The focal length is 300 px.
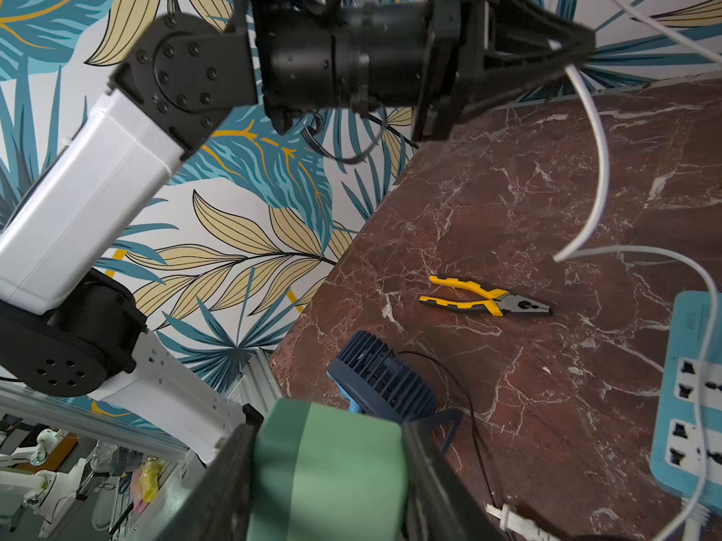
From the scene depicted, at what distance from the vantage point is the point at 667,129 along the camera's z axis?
43.2 centimetres

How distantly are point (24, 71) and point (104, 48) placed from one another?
0.382 ft

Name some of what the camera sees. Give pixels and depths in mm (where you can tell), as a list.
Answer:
- bench (511, 186): 535 mm
- power strip (721, 419)
- green block (323, 487): 82 mm

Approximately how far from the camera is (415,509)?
8.2 centimetres

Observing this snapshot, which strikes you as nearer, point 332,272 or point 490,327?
point 490,327

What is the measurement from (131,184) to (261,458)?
0.200 metres

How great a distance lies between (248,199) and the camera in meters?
0.640

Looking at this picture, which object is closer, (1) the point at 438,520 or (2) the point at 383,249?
(1) the point at 438,520

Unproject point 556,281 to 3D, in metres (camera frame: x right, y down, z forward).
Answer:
(0.242, 0.012, 0.414)

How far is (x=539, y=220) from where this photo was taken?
47.4cm

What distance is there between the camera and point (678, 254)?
1.170 feet

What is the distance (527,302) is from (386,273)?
0.261 meters

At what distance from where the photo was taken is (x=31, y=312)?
0.212 m

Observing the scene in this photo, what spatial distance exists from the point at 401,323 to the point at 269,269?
353 millimetres

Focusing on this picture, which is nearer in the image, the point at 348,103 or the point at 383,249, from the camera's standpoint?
the point at 348,103

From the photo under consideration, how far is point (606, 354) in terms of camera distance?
1.140ft

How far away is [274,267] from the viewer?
28.20 inches

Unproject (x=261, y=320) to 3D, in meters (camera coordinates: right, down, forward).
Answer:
(-0.251, 0.116, 0.740)
